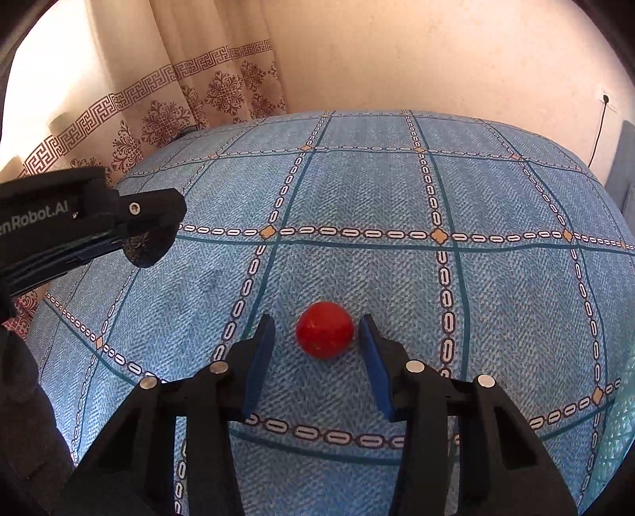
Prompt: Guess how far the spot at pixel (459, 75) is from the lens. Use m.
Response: 0.587 metres

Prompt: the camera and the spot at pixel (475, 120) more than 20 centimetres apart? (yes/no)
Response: yes

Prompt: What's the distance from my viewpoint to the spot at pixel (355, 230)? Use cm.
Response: 17.1 centimetres

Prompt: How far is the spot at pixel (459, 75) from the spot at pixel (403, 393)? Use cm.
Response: 103.0 centimetres

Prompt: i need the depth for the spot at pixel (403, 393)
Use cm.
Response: 6.8 centimetres

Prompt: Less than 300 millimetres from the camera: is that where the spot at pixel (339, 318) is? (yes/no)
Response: yes

